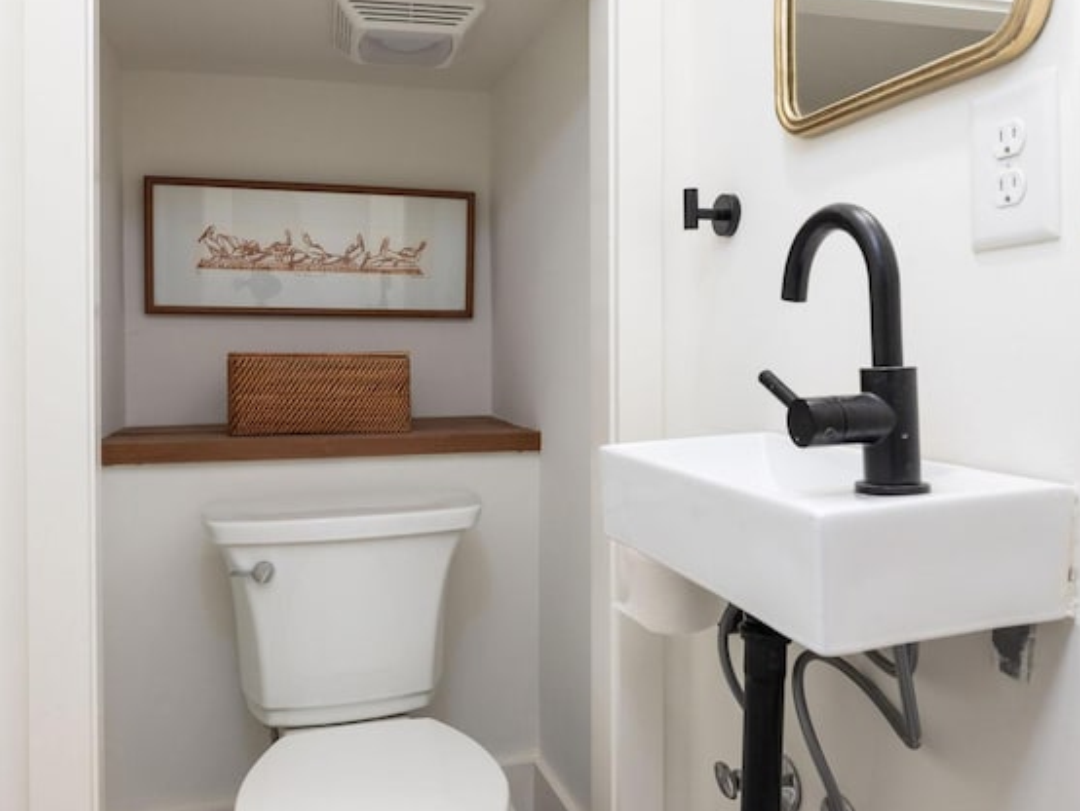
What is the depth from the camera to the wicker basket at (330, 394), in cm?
196.2
